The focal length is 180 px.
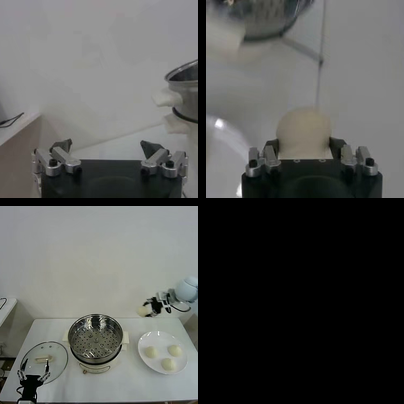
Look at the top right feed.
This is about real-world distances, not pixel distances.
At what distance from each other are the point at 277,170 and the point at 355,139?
51.3 centimetres

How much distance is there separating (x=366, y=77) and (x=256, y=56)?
1.385ft

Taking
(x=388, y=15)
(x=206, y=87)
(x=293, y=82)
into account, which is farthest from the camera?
(x=388, y=15)

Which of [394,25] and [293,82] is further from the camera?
[394,25]

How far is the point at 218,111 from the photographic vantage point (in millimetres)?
400

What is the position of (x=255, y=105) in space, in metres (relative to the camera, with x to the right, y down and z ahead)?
(-0.128, 0.017, 0.449)

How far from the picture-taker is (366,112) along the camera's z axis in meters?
0.659

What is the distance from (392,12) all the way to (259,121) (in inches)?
31.04

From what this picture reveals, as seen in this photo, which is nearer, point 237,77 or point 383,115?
point 237,77

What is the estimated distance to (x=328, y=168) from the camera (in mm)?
152

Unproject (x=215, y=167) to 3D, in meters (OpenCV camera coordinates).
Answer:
(-0.196, 0.151, 0.376)

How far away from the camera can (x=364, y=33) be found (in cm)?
71.8

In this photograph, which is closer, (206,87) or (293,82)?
(206,87)

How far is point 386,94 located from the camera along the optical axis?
0.732 m

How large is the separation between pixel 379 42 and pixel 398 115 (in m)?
0.316

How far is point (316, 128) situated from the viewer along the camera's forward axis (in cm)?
23.6

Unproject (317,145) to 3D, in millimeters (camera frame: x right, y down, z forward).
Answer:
(16, 62, 234)

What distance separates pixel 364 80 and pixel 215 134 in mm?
537

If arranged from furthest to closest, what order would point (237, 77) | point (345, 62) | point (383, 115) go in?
point (383, 115) → point (345, 62) → point (237, 77)

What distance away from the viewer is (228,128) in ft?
1.259

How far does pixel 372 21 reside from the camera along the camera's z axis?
75.5 centimetres

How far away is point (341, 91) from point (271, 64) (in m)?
0.260

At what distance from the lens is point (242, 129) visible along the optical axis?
1.390ft
